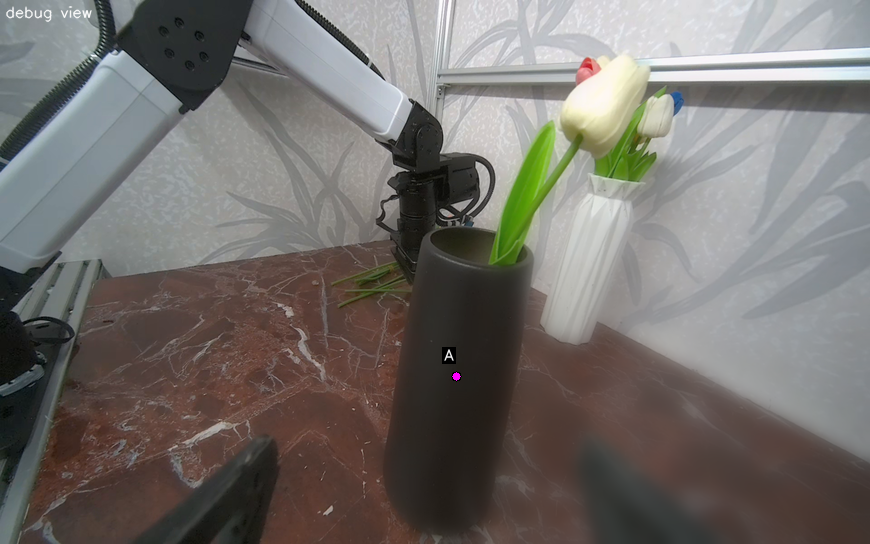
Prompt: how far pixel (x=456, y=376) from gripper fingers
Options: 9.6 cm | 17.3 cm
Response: 9.6 cm

